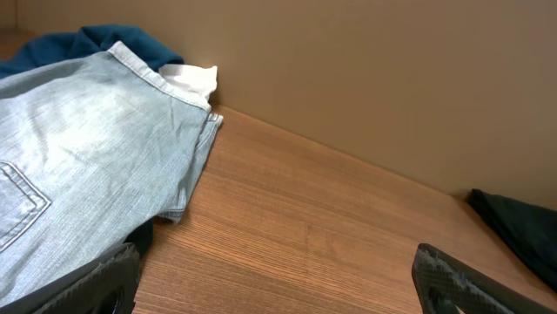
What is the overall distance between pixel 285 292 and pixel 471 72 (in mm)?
519

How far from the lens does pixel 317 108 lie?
59.3 centimetres

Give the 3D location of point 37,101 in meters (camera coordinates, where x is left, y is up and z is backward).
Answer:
(0.267, 0.062, -0.309)

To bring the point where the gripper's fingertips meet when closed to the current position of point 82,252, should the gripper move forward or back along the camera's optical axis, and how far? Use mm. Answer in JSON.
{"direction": "forward", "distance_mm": 111}

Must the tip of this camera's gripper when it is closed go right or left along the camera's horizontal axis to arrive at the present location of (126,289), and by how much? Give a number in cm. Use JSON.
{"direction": "left", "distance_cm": 4.7}

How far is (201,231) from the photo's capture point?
1.012 ft

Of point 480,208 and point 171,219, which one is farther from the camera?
point 480,208

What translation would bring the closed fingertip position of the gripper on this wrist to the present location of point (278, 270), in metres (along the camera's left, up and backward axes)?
(0.000, -0.088, -0.208)

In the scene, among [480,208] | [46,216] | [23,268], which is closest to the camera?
[23,268]

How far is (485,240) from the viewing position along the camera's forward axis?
55.1 centimetres

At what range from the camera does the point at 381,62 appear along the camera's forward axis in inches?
20.95

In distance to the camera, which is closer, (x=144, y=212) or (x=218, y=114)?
(x=144, y=212)

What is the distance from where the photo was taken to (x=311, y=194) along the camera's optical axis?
1.482ft

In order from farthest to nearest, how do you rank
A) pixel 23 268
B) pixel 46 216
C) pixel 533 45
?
pixel 533 45 → pixel 46 216 → pixel 23 268

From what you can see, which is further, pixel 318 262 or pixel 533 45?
pixel 533 45

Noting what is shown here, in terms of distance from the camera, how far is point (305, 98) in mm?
584

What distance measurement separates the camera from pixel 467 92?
1.787 feet

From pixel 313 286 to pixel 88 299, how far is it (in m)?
0.27

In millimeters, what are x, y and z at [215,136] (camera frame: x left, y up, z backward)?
(111, 37, -490)

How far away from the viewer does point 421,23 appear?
1.610 feet

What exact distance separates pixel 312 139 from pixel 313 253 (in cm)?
32.8

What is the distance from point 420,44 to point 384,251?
371mm

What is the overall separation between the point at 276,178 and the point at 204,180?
120 millimetres

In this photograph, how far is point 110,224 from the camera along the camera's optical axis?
231mm

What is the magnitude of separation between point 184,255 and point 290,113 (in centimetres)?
39.7

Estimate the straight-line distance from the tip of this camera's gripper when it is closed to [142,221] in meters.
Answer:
0.20

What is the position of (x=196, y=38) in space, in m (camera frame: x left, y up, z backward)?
(0.160, 0.229, -0.542)
